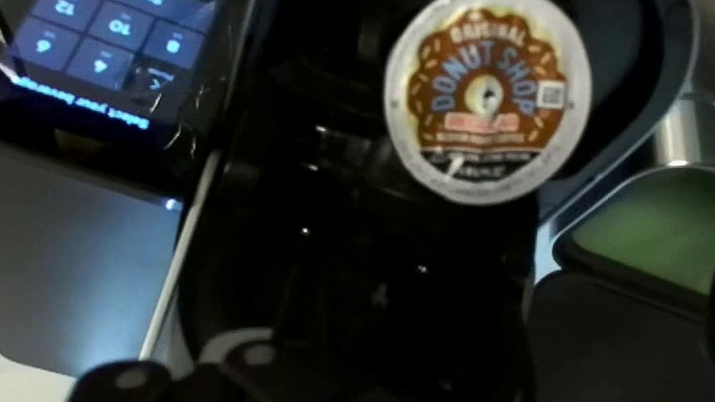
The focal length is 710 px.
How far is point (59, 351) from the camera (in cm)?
35.6
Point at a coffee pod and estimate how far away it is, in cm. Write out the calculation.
Position in the image: (486, 67)
Edge pixels: (384, 93), (591, 93)
Size in the image = 591 - 384 = 207 px
Actual size: about 4.9 cm
Depth = focal length * actual size / size in the image = 710 * 4.9 / 207 = 16.8 cm
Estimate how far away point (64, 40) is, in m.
0.229
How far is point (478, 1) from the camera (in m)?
0.158
